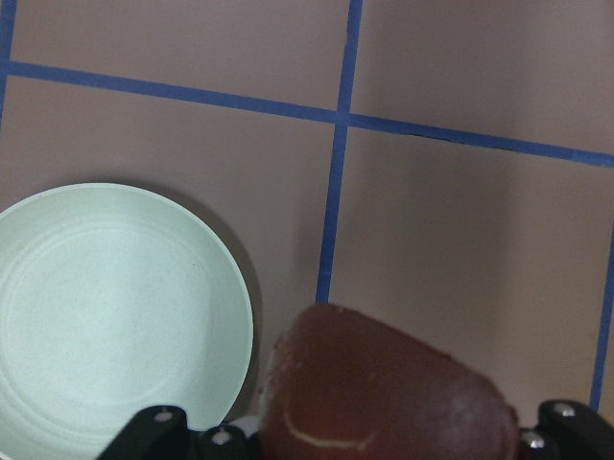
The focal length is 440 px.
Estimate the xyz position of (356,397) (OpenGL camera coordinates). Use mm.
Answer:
(12, -46, -121)

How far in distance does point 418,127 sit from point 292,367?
0.260m

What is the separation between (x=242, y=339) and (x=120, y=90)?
0.650 feet

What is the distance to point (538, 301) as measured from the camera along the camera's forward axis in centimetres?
36.5

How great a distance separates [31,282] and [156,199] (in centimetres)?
10.7

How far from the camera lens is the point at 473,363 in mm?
358

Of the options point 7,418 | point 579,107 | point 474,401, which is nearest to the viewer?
point 474,401

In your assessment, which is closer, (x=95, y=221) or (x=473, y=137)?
(x=95, y=221)

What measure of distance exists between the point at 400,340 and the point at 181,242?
0.219 m

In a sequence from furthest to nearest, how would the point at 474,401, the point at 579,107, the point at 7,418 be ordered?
the point at 579,107
the point at 7,418
the point at 474,401

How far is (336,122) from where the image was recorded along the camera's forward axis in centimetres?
33.8

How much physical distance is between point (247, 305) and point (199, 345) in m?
0.052

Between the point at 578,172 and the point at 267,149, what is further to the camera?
the point at 578,172

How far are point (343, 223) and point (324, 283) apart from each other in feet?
0.157

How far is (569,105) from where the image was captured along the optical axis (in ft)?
1.191

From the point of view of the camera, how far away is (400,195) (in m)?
0.346

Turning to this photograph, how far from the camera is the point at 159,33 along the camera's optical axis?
0.318 m

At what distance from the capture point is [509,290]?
0.361 metres

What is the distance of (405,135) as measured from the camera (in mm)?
345

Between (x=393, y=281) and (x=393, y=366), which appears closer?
(x=393, y=366)

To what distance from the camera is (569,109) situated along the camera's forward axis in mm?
363

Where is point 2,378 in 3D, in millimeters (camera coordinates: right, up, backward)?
(-211, -102, -301)

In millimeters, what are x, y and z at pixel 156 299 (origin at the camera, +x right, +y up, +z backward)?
(-111, -51, -320)
